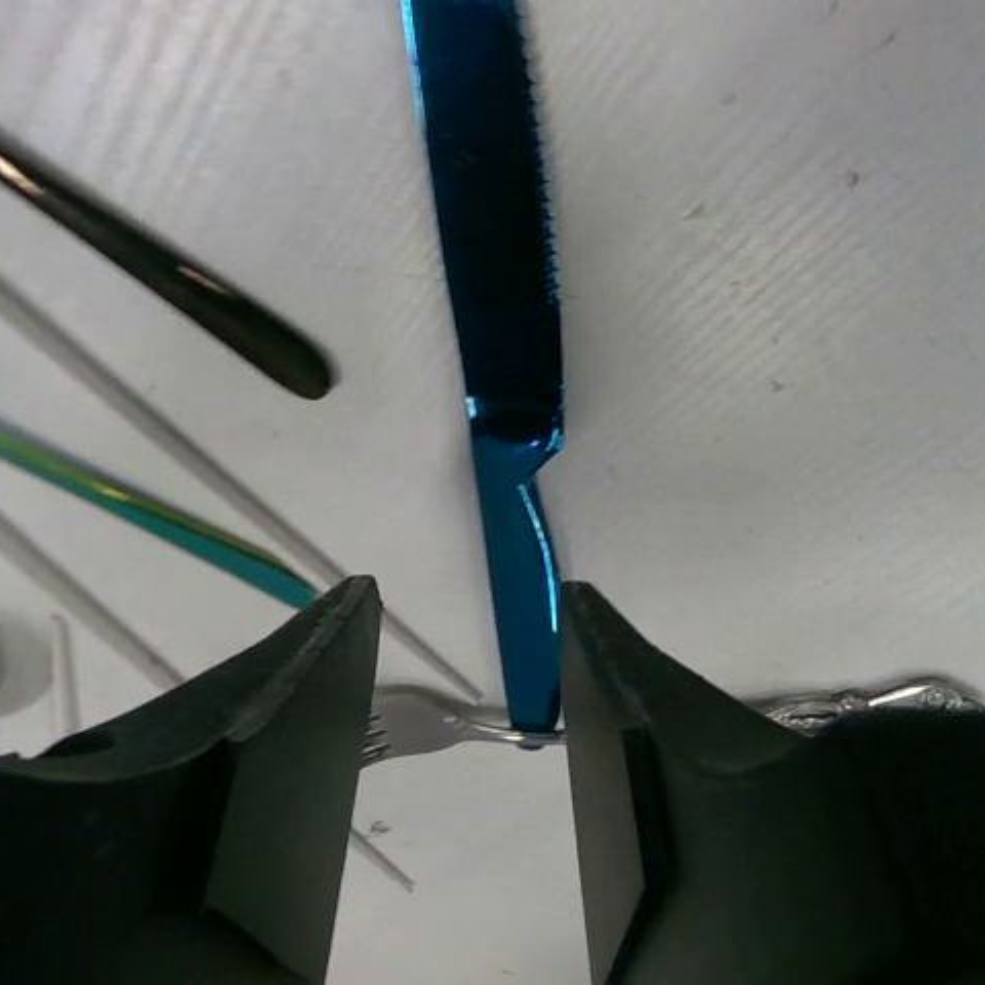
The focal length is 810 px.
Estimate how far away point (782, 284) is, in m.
0.142
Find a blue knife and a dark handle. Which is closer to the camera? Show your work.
Blue knife: at (464, 42), depth: about 12.0 cm
Dark handle: at (171, 276), depth: about 14.7 cm
Compare the depths: 12.0 < 14.7
Answer: blue knife
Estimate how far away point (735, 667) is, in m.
0.207
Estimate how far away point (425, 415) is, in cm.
16.4
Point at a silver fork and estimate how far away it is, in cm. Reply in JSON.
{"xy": [413, 719], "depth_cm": 22.8}
